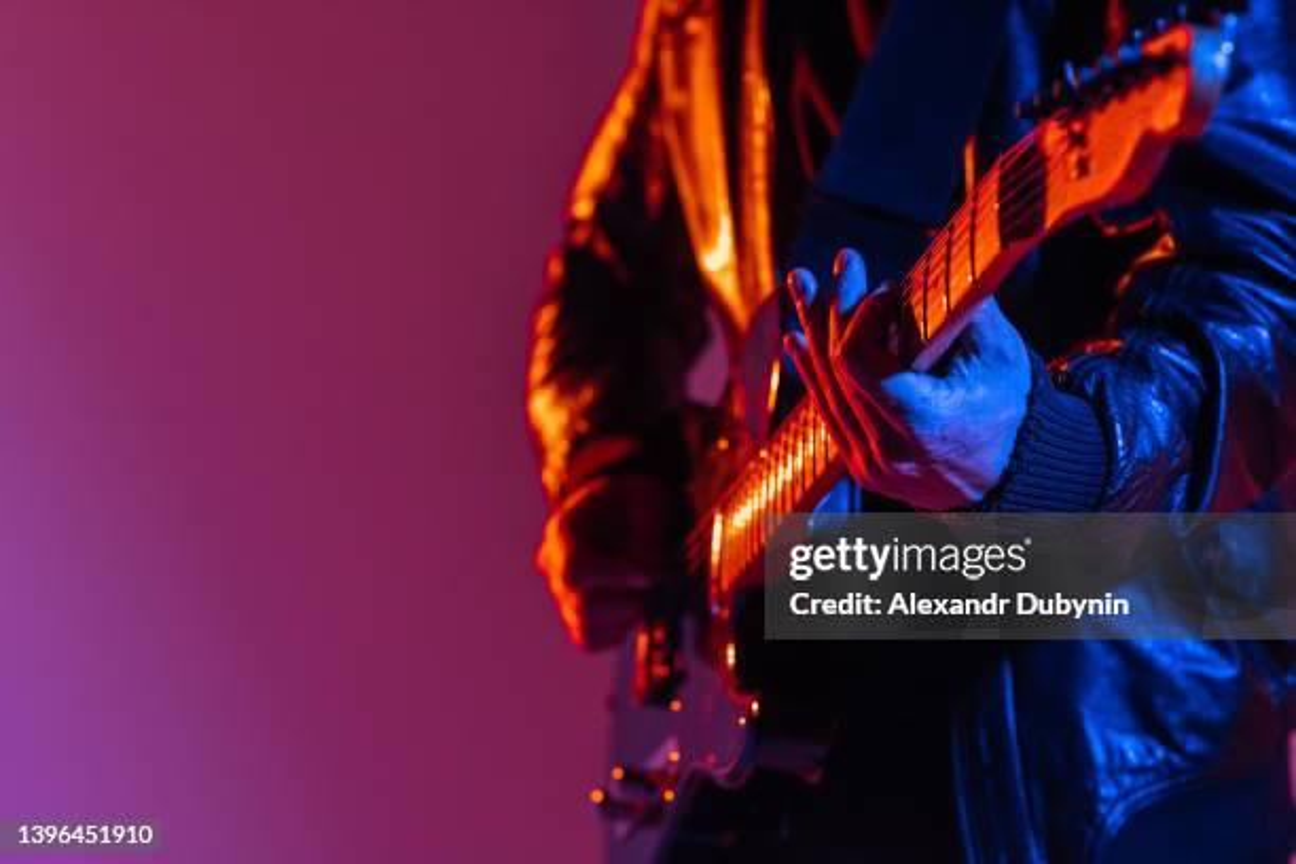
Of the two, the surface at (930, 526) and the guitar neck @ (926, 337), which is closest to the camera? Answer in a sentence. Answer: Of the two, the surface at (930, 526) and the guitar neck @ (926, 337), the one nearest the camera is the guitar neck @ (926, 337).
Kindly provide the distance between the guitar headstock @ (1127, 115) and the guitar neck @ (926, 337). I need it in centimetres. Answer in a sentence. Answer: The straight-line distance between the guitar headstock @ (1127, 115) and the guitar neck @ (926, 337) is 27.9 cm.
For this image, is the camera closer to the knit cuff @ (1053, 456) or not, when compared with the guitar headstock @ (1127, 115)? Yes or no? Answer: No
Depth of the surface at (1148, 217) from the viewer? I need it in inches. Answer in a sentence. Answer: The surface at (1148, 217) sits 88.5 in from the camera.
